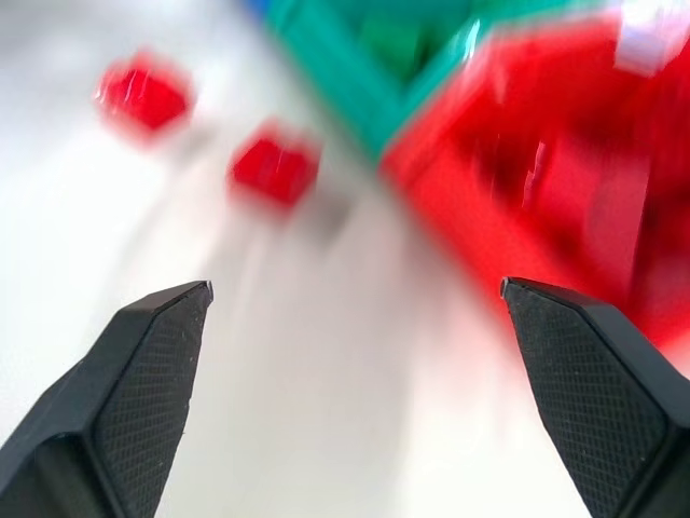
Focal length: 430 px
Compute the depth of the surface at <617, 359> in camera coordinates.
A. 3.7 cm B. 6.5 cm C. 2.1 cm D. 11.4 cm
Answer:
B
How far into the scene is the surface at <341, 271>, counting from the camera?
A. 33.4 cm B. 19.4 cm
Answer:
B
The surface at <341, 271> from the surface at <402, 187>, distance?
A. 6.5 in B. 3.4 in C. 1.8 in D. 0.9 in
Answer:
C
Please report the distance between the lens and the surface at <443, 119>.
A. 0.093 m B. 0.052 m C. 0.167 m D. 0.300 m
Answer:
C
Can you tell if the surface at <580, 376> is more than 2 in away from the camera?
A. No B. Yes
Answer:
B
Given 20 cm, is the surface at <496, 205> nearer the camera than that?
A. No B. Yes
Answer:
B
